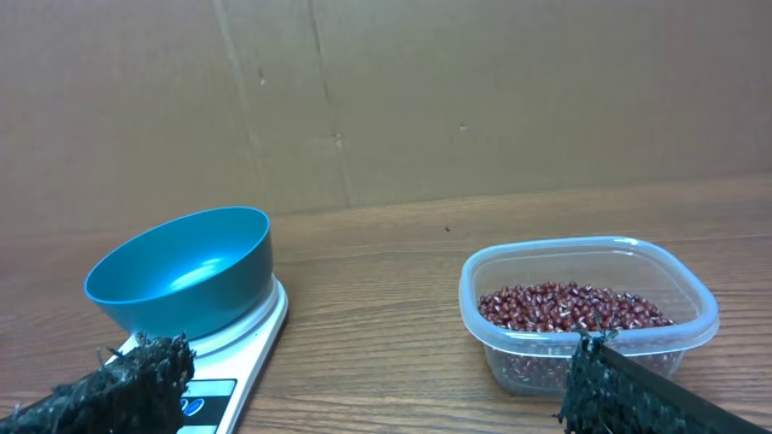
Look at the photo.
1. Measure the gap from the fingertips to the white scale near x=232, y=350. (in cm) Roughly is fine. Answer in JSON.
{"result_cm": 30}
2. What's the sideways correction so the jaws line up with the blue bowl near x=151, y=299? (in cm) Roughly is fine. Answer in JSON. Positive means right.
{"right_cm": -18}
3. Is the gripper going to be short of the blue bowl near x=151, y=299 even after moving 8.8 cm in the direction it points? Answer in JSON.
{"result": true}
